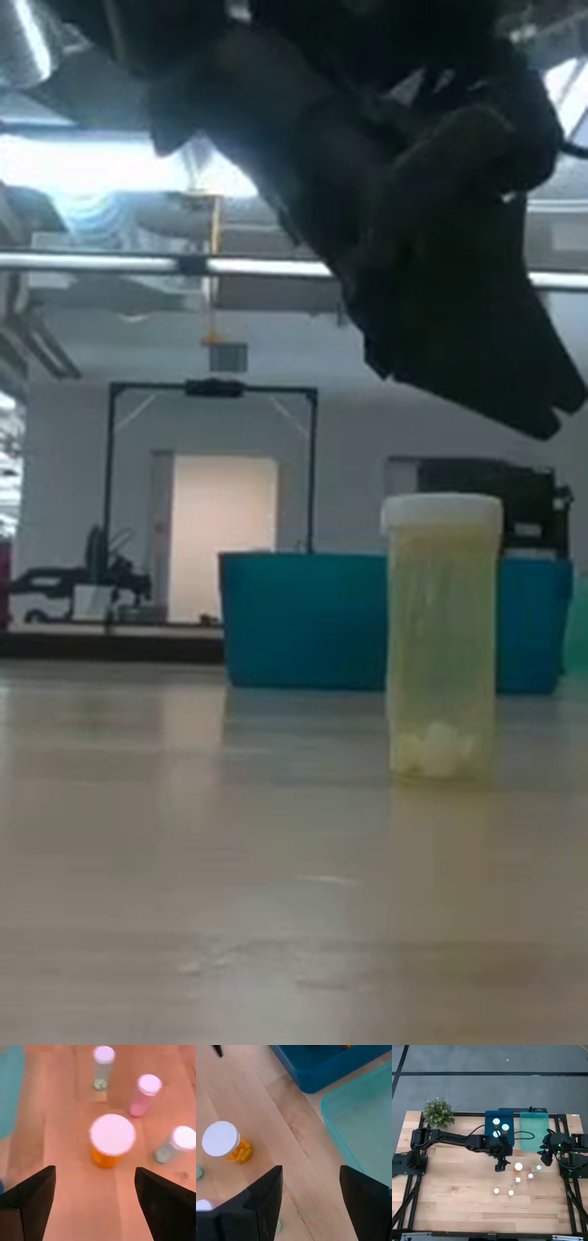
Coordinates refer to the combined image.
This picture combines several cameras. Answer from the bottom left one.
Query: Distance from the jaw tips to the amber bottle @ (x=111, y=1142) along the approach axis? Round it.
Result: approx. 3 in
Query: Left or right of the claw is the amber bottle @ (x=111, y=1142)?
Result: right
